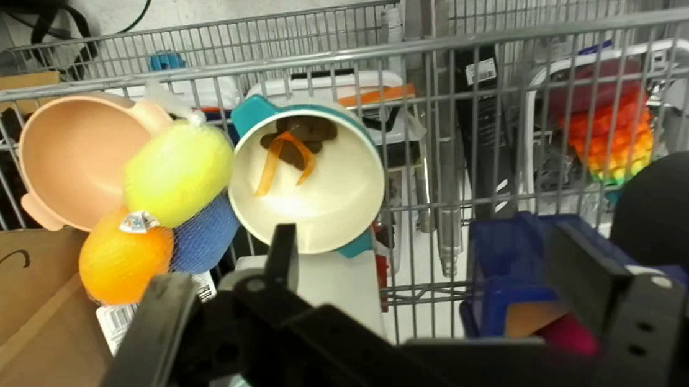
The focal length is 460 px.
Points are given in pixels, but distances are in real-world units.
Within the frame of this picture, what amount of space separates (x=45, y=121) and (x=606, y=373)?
411 mm

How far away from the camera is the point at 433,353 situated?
0.297 ft

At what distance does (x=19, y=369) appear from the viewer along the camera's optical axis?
1.026 feet

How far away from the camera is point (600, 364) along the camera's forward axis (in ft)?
0.256

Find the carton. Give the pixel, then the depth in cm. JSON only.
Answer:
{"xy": [2, 335], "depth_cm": 30.8}

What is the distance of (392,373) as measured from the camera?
7.7 centimetres

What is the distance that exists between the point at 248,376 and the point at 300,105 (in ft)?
0.868

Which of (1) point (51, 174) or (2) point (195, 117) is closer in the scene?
(2) point (195, 117)

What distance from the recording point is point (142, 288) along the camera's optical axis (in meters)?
0.338

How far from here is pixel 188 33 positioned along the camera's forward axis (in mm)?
1033

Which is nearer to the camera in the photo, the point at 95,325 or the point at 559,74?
the point at 95,325

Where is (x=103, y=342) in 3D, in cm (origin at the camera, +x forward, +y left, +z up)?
(38.6, 20.5, -12.6)

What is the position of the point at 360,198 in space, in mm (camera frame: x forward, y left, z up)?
(399, -14, -4)

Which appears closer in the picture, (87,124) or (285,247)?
(285,247)

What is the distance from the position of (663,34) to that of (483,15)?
14.24 inches

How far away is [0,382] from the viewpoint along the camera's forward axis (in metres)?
0.300

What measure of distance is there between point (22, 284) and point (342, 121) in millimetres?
261

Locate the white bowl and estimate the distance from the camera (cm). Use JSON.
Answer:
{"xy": [337, 202], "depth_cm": 41.9}

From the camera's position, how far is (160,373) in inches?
3.32
